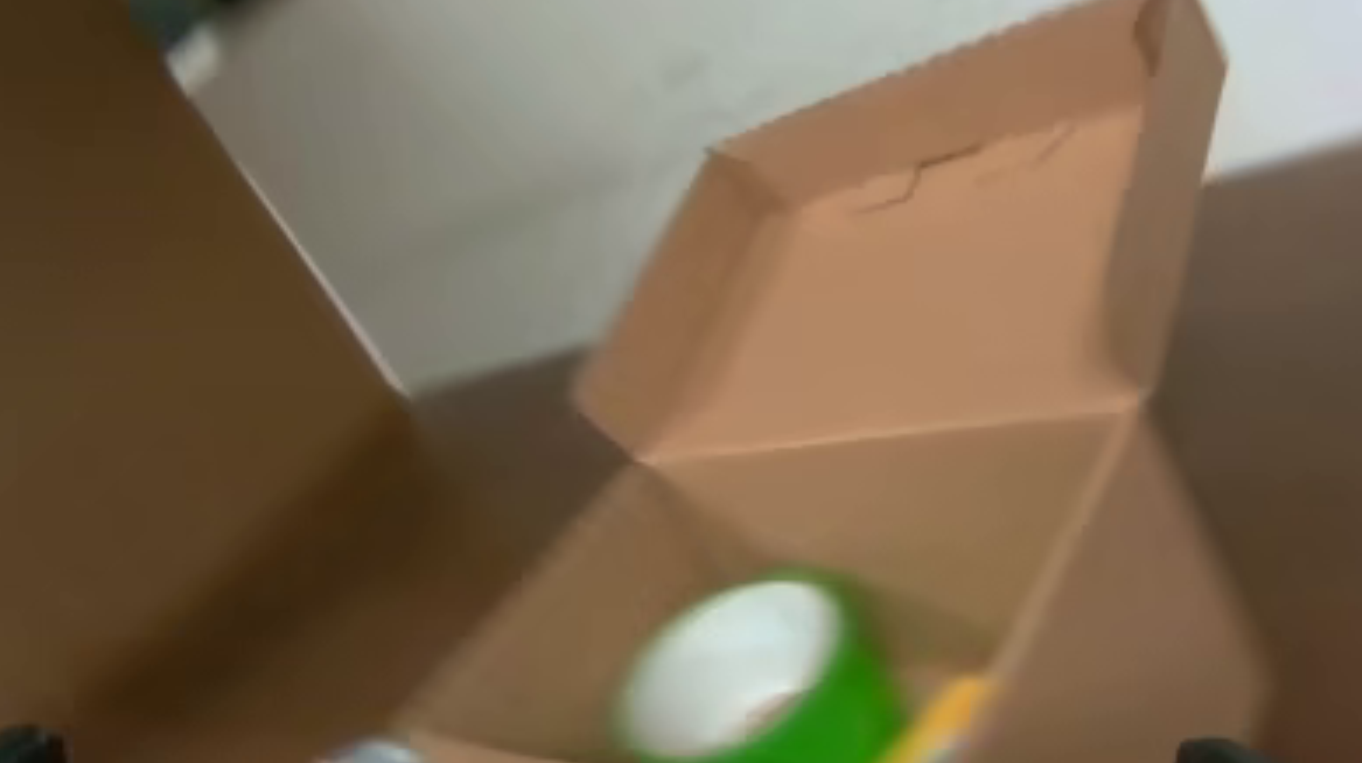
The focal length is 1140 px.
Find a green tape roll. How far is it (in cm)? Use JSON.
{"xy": [709, 705], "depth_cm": 40.8}
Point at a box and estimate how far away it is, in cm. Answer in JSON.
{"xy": [870, 372], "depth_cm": 38.2}
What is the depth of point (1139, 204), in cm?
30.9
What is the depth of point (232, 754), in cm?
63.4
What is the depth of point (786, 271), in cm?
46.0
